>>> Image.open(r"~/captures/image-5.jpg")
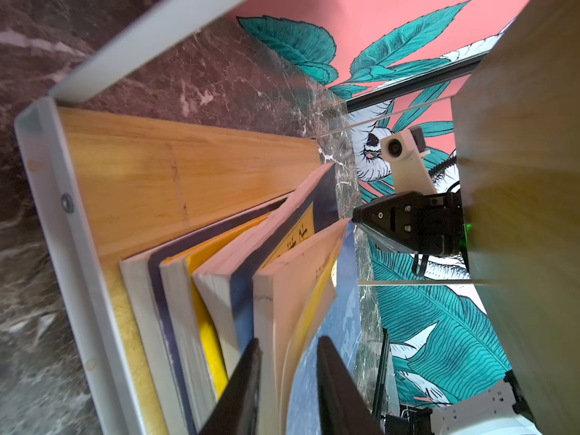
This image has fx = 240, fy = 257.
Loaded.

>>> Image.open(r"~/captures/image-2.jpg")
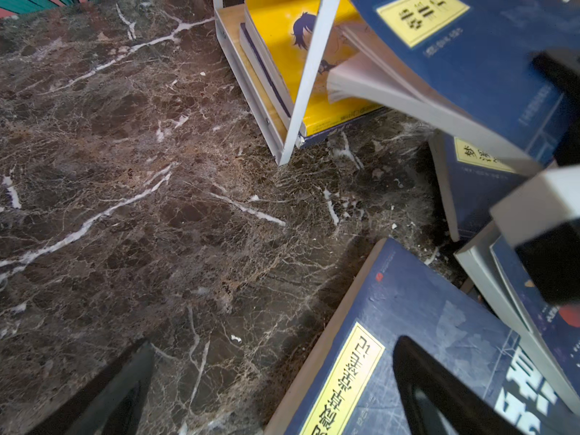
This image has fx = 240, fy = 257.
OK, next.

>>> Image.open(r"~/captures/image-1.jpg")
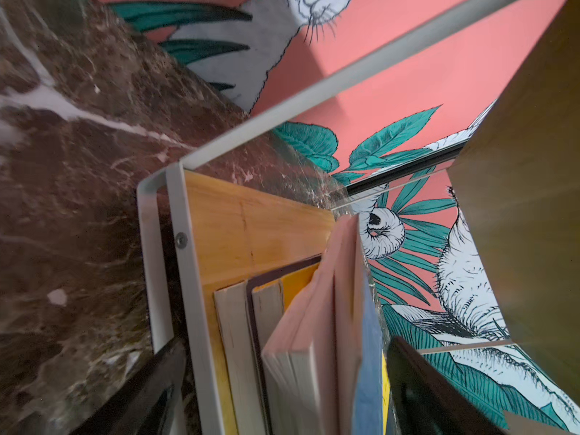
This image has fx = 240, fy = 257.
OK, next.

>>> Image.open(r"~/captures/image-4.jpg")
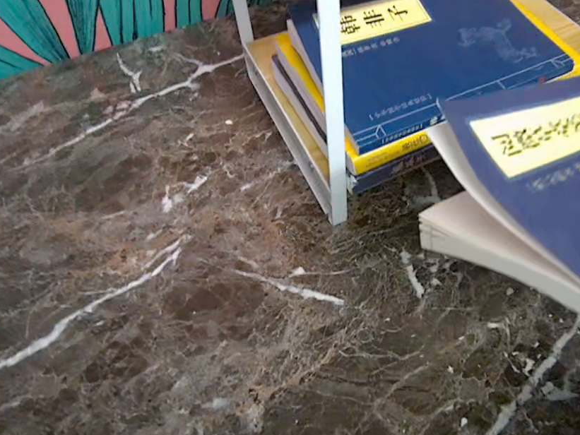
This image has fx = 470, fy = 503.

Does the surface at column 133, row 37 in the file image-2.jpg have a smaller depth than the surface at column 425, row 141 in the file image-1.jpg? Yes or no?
Yes.
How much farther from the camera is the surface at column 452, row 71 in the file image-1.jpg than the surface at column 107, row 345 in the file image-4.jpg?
0.054 m.
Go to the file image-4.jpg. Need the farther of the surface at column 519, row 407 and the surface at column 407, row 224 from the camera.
The surface at column 407, row 224.
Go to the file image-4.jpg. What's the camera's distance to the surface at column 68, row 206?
About 0.425 m.
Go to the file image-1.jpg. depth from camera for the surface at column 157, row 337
About 0.123 m.
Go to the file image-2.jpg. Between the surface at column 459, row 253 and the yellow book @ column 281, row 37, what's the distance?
About 0.254 m.
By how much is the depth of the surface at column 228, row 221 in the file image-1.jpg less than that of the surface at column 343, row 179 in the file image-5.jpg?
0.448 m.
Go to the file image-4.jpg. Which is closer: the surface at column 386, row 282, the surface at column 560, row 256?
The surface at column 560, row 256.
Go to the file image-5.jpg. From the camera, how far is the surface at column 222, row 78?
About 0.234 m.
